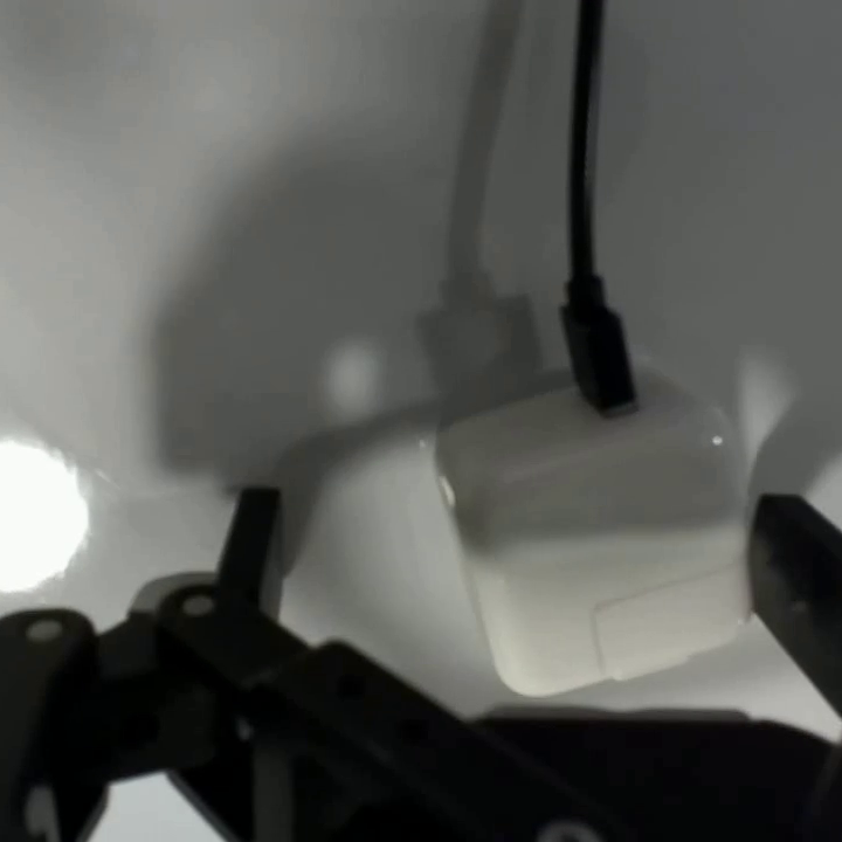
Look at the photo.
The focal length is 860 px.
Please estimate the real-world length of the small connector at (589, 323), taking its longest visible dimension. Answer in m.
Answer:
0.022 m
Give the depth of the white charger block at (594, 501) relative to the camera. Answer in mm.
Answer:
134 mm
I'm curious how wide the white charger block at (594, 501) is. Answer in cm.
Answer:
4.6 cm
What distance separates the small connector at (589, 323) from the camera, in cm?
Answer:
13.0 cm
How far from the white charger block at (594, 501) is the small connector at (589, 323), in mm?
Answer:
28 mm
